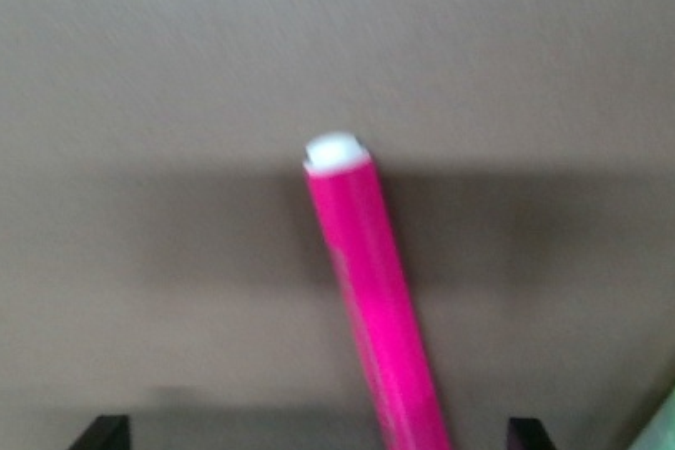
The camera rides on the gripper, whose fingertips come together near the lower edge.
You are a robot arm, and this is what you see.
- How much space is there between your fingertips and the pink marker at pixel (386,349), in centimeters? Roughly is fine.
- Approximately 3cm
